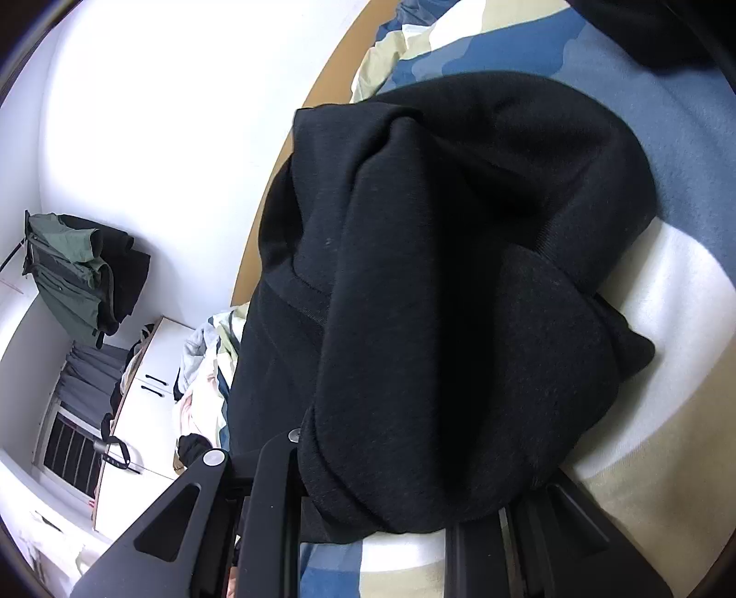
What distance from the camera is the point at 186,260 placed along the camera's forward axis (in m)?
1.133

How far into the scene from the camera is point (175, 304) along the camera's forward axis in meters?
1.340

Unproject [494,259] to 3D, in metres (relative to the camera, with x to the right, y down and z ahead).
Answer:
(0.031, -0.013, 0.066)

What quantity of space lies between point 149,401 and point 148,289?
619mm

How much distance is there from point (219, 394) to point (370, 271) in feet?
3.142

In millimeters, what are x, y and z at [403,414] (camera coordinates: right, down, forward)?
(7, 21, 57)

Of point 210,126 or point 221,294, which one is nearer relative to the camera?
point 210,126

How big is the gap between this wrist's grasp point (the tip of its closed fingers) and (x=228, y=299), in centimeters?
138.1

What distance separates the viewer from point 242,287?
1.216 m

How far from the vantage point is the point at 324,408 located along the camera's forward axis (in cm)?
6.2

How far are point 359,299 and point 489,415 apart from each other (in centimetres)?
4.0

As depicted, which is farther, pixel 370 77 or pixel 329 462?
pixel 370 77

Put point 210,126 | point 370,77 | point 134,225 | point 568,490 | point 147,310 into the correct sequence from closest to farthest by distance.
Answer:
point 568,490
point 370,77
point 210,126
point 134,225
point 147,310

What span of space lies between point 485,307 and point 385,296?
0.080 feet

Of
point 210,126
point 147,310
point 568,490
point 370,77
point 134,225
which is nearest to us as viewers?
point 568,490

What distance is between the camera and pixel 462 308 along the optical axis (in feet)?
0.214

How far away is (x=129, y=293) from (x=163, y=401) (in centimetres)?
58.7

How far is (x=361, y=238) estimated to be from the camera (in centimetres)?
6.5

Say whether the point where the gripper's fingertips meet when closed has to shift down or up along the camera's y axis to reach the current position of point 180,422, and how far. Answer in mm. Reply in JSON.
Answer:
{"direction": "down", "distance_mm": 394}

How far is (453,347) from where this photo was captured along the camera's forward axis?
0.062 metres

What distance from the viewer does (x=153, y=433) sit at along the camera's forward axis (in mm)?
1025

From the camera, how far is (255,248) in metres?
1.069

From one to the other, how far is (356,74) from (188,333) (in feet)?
5.138

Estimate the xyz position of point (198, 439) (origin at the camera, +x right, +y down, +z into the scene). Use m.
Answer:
(-0.575, 0.425, 0.759)

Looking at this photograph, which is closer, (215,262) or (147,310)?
(215,262)

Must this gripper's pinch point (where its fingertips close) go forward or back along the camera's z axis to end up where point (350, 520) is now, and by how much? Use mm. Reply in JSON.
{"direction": "back", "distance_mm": 72}

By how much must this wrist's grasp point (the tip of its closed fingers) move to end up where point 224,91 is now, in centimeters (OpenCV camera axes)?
(-48.3, -76.3, 50.1)
